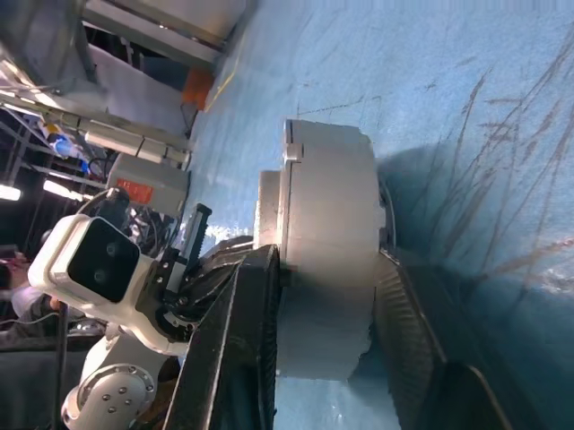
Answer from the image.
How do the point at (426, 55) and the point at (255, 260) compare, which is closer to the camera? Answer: It's the point at (255, 260).
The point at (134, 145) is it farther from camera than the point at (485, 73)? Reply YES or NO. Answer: YES.
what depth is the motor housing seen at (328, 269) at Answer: I'd estimate 9.1 cm.
